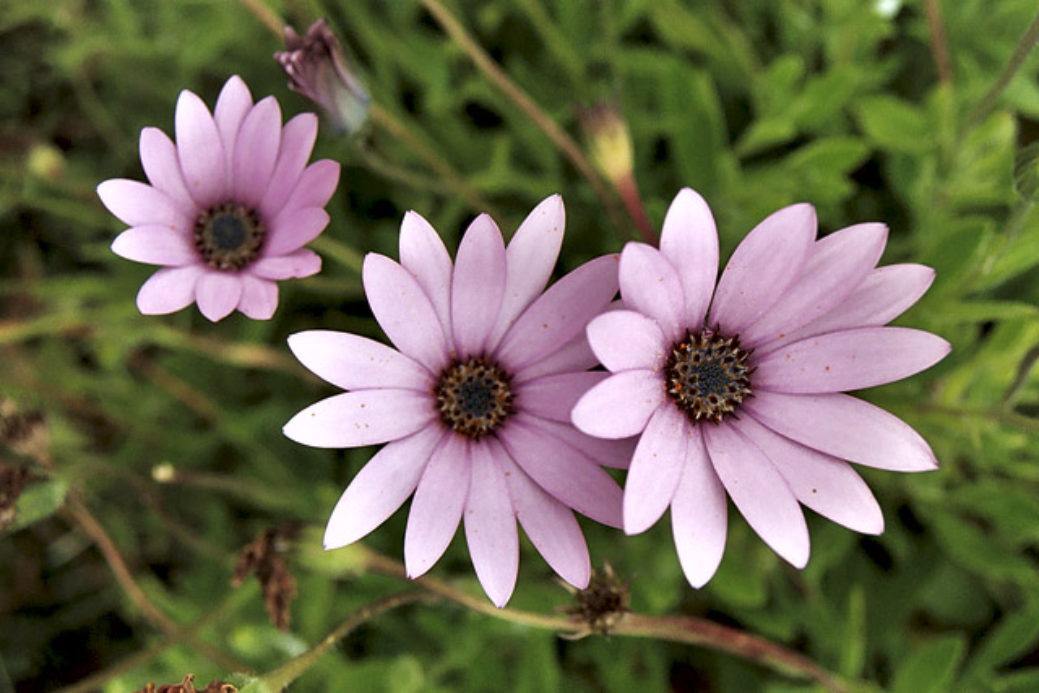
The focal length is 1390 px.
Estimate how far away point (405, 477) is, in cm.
21.4
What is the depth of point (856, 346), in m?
0.21
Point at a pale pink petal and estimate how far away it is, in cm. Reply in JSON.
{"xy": [844, 429], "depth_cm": 20.8}
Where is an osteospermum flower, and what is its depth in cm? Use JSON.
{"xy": [469, 401], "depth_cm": 22.3}
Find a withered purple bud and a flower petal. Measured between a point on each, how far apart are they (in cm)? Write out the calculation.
Withered purple bud: pixel (325, 77), depth ≈ 23.7 cm
Flower petal: pixel (849, 361), depth ≈ 20.8 cm
Difference in the image plane ≈ 9.6 cm
Depth difference = 23.7 - 20.8 = 2.9 cm
Total distance = sqrt(difference in the image plane^2 + depth difference^2) = sqrt(9.6^2 + 2.9^2) = 10.0 cm
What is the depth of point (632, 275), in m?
0.20
